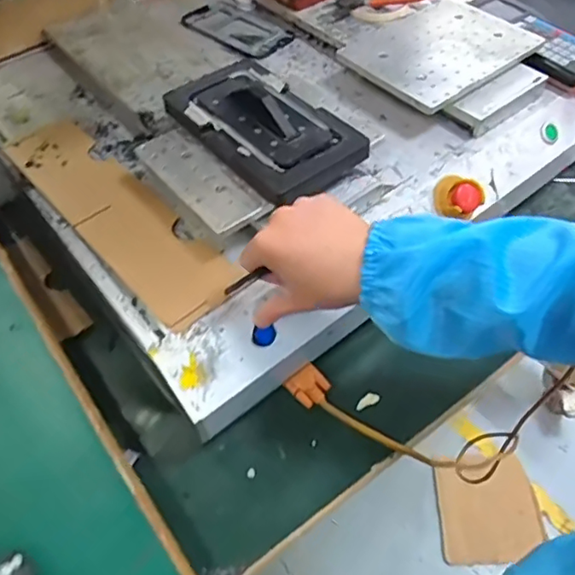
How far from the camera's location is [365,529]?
1054mm

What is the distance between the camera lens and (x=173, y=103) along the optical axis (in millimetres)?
570

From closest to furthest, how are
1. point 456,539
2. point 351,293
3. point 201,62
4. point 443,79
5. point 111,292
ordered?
point 351,293 < point 111,292 < point 443,79 < point 201,62 < point 456,539

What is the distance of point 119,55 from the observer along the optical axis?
27.71 inches

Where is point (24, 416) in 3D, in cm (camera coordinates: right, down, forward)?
(-18.5, 9.0, 41.6)

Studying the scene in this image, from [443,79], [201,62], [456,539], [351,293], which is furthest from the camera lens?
[456,539]

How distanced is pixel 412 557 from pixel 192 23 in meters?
0.96

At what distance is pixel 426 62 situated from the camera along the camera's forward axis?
620mm

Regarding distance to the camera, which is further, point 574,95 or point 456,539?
point 456,539

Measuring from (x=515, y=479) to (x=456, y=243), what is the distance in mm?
874

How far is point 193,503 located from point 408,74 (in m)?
0.49

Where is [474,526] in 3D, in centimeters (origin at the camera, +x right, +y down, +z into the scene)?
(34.6, 44.0, 105.4)

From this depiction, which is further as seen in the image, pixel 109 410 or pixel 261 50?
pixel 261 50

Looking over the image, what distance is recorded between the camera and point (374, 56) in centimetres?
63.9

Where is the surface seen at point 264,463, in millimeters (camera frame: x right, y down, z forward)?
(-20, 159, 526)

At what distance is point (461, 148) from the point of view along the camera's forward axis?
589mm

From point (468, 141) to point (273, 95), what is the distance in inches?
8.39

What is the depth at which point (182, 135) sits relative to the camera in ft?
1.84

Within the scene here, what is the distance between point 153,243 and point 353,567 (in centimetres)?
77.1

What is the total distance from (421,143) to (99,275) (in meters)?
0.35

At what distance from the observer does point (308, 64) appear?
71.4 centimetres

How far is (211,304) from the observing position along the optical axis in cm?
48.9
